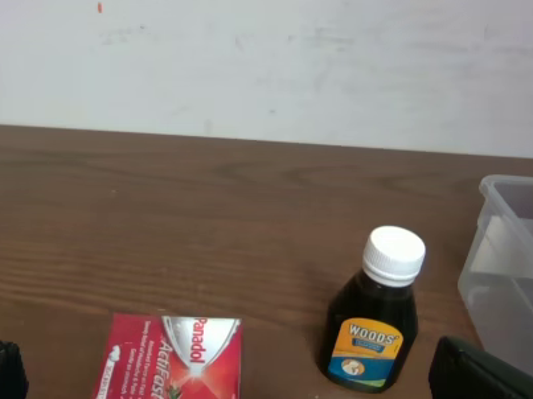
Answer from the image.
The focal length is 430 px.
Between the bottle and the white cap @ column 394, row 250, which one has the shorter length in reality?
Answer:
white cap
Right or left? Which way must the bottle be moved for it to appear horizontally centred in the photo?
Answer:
left
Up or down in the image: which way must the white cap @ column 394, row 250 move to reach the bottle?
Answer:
down
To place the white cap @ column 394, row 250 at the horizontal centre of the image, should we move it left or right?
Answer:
left
